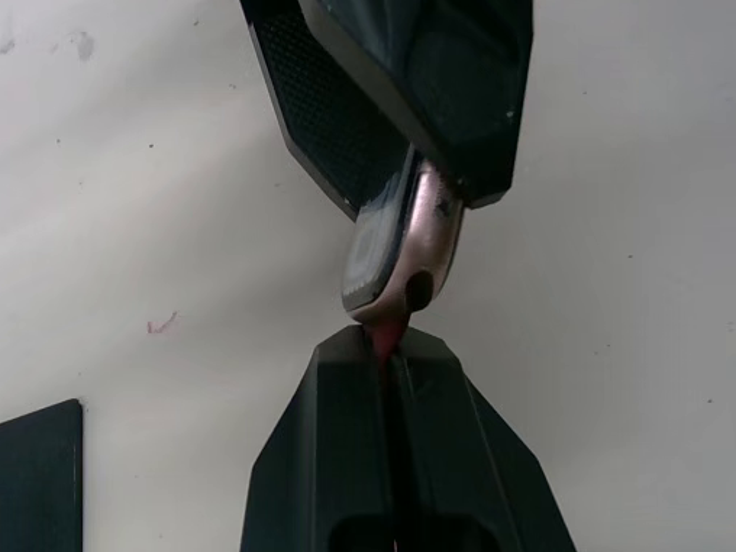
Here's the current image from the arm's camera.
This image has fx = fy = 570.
The camera sees the point at (446,136) at a depth of 0.065 m.
The point at (419,283) has a depth from the camera of 0.076 m.
The distance from the point at (446,136) to the point at (419,283) is 0.020 m.
Taking depth into account, the point at (509,16) and the point at (697,428) are 0.094 m apart.
In this image, the depth of the point at (509,16) is roughly 0.068 m.
The point at (274,454) sits 0.068 m from the camera.
The estimated depth of the point at (697,428) from the camera is 0.119 m.
